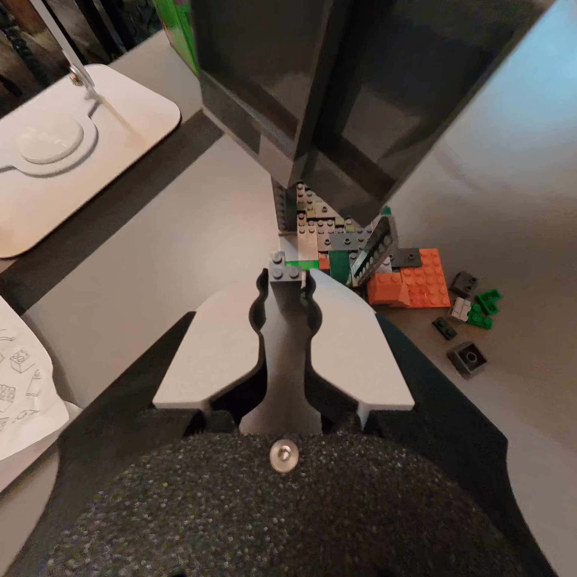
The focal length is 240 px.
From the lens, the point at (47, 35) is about 61.2 inches away.
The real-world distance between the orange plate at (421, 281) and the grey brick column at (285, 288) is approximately 4.6 inches.
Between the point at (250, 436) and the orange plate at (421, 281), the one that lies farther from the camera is the orange plate at (421, 281).
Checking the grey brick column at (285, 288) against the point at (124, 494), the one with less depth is the point at (124, 494).
